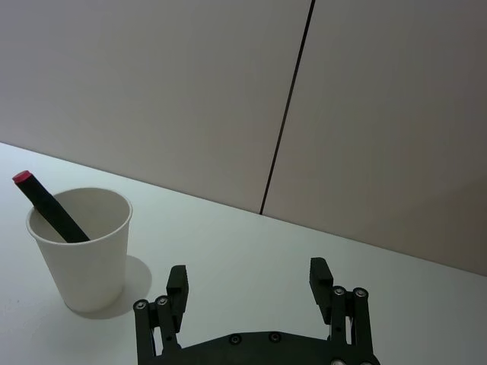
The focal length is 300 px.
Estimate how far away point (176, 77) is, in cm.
42.7
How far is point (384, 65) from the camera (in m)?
0.357
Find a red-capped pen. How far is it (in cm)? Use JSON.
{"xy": [46, 203], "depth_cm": 27.5}
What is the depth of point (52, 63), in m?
0.459
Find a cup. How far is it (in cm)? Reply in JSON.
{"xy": [79, 258], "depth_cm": 25.9}
